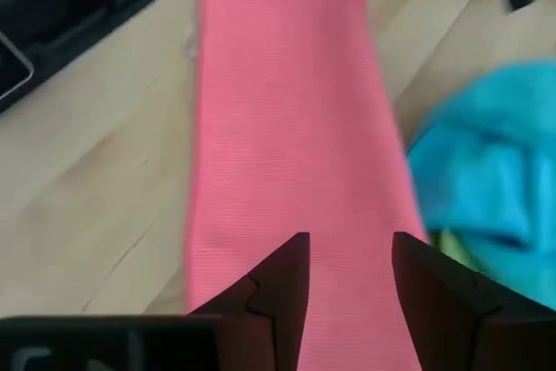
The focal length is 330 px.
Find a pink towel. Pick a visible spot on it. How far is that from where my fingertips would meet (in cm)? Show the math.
Where the fingertips would meet: at (357, 245), depth ≈ 10.9 cm
Pink towel: at (286, 144), depth ≈ 22.4 cm
Ahead = object depth - fingertip depth = 22.4 - 10.9 = 11.5 cm
Right of the fingertips ≈ -3.6 cm
Down from the fingertips ≈ -4.8 cm
Straight-line distance = sqrt(ahead^2 + right^2 + down^2) = sqrt(11.5^2 + (-3.6)^2 + (-4.8)^2) = 13.0 cm
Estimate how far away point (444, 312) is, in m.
0.072
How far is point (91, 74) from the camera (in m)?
0.225
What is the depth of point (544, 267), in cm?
20.1
